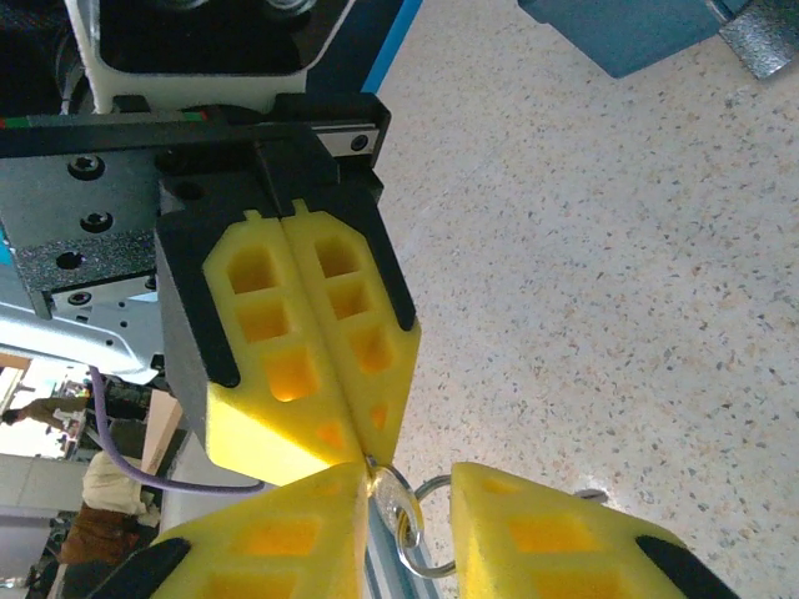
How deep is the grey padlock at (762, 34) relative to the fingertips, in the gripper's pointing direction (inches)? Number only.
5.9
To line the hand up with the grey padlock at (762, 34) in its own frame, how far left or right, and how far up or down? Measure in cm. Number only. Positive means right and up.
13.9, 8.3
